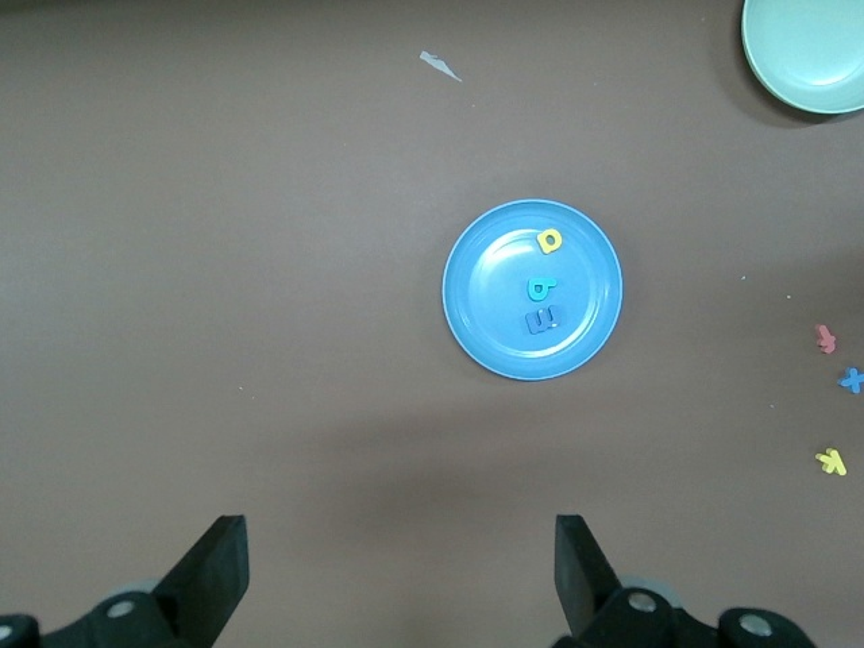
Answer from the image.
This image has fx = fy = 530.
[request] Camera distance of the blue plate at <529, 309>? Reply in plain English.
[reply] The depth is 58.5 cm.
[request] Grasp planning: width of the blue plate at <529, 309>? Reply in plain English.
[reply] I'd put it at 19.5 cm.
